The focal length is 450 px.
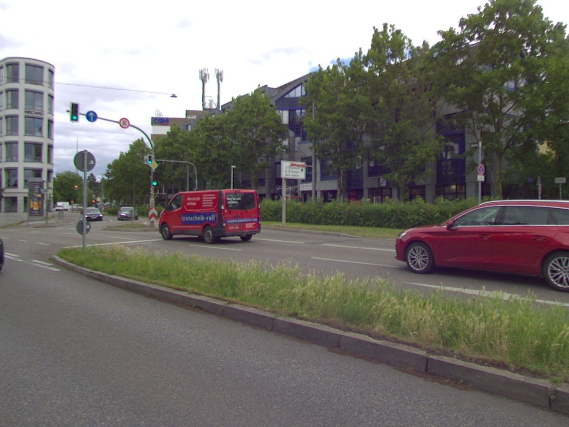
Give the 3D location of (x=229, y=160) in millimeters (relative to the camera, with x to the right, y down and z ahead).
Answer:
(-6200, -5946, 52304)

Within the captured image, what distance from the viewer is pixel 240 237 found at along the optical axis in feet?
50.6

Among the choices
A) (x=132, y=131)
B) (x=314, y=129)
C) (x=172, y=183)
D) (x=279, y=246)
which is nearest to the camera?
(x=279, y=246)

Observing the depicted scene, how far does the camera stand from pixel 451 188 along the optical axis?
36.2 metres

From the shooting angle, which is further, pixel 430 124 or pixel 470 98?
pixel 430 124

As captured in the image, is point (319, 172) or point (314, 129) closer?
point (314, 129)

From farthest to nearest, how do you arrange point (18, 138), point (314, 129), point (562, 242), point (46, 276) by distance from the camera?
point (18, 138) → point (314, 129) → point (46, 276) → point (562, 242)

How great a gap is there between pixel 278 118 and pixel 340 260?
40.0 meters

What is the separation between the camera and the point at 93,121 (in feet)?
80.1

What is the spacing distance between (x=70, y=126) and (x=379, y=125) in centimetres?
2075

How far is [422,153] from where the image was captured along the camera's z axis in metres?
30.1

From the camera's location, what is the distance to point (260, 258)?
43.3 ft

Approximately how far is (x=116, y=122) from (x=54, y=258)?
460 inches

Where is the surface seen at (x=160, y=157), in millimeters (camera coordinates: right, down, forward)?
(-19217, -8505, 71274)

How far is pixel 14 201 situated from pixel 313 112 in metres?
44.1

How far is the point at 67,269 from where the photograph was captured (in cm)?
1158

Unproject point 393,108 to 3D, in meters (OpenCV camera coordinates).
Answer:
(7.56, -7.03, 30.43)

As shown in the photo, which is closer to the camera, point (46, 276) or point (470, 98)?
point (46, 276)

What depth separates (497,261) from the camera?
7.73m

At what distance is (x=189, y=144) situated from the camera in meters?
64.5

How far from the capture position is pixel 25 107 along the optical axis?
204 ft

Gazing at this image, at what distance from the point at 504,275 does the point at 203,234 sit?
11.3 meters

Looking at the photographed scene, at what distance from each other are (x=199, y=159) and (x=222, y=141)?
370cm
